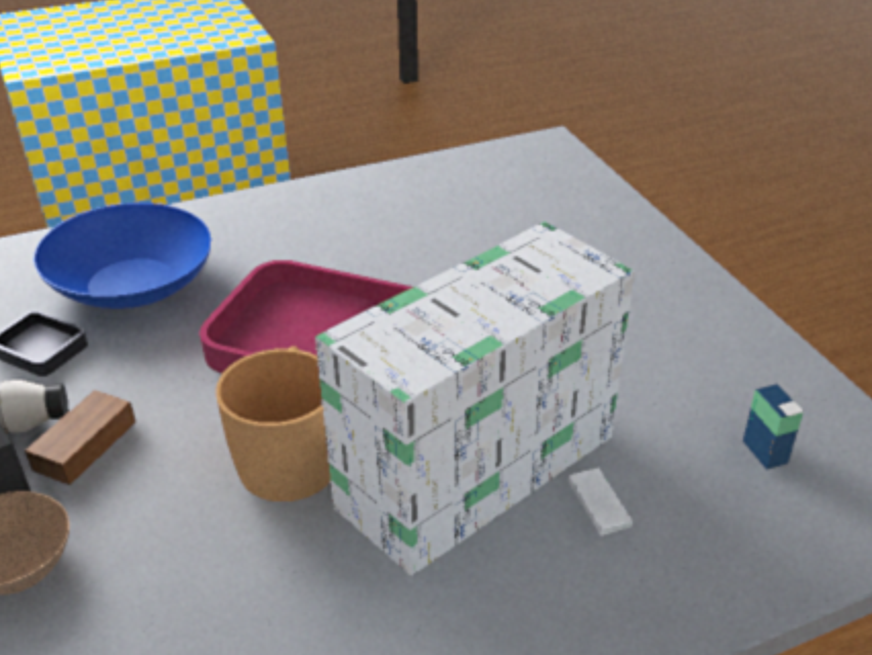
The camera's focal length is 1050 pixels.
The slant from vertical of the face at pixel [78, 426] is 90 deg.
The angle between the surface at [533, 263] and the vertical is 90 deg.
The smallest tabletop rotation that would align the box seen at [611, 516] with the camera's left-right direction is 72 deg.
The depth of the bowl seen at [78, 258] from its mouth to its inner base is 42 mm.
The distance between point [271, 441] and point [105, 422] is 175 mm.
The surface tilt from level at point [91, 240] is 44 deg.
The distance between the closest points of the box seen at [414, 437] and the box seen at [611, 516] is 11 mm.
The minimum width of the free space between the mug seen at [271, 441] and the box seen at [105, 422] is 103 mm.
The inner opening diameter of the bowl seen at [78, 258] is 165 mm.
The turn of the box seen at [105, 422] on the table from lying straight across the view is 64 deg.
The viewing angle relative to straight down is 53 deg.
